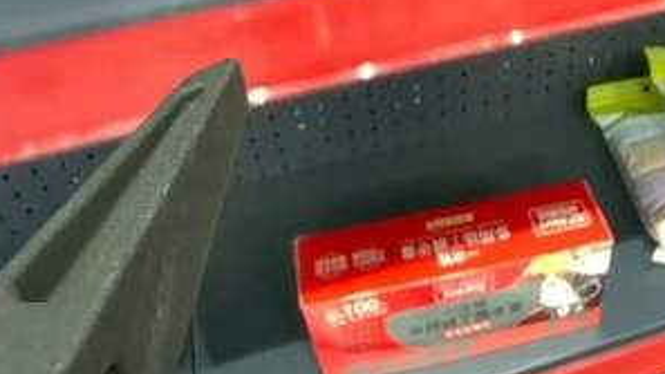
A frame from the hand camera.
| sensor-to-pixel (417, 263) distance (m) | 0.533 |
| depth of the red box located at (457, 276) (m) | 0.524 |
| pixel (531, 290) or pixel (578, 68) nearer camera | pixel (531, 290) |
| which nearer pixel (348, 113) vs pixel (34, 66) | pixel (34, 66) |
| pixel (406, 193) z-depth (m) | 0.731 |
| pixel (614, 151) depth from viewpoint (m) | 0.697 |
